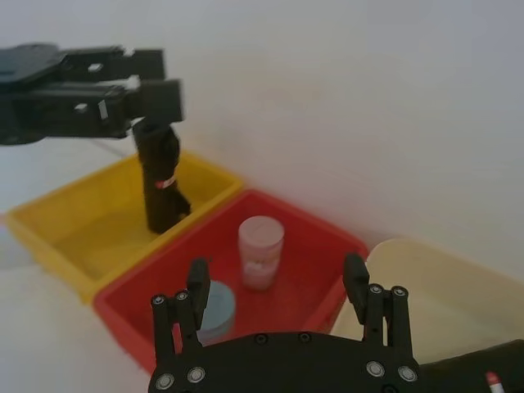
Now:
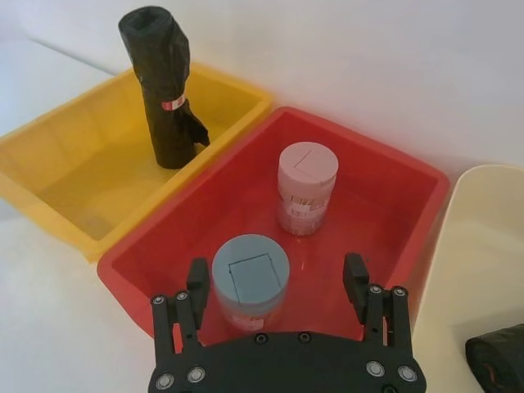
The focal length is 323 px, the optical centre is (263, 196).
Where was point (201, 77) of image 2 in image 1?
[190, 164]
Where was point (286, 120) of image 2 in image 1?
[251, 199]
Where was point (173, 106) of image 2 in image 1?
[164, 185]
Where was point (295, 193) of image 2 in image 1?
[250, 254]
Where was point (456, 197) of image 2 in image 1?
[376, 262]
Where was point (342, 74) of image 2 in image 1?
[293, 168]
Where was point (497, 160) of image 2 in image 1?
[405, 235]
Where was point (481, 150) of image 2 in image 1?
[393, 227]
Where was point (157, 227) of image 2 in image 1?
[142, 273]
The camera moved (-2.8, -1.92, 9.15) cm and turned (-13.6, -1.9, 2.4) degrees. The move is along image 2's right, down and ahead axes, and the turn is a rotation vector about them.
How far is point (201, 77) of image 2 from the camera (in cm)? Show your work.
Match in image 1: (190, 164)
Lens distortion: small
Without the rotation = (190, 164) rotated by (13.6, 1.9, -2.4) degrees = (195, 87)
Shift in y = 87 - 77 = 10 px
Pixels from centre = 87 - 196 = -109 px
Depth = (focal length × move down - pixels from centre × move ahead) / shift = (323 × (-1.92) - (-109) × 9.15) / 10 = (-620.16 - (-997.35)) / 10 = 377.19 / 10 = 37.7 cm
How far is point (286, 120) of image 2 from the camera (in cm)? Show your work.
Match in image 1: (251, 199)
Lens distortion: small
Without the rotation = (251, 199) rotated by (13.6, 1.9, -2.4) degrees = (260, 121)
Shift in x = 260 - 286 = -26 px
Pixels from centre = 260 - 263 = -3 px
Depth = (focal length × move right - pixels from centre × move ahead) / shift = (323 × (-2.8) - (-3) × 9.15) / (-26) = (-904.4 - (-27.45)) / (-26) = -876.95 / (-26) = 33.7 cm
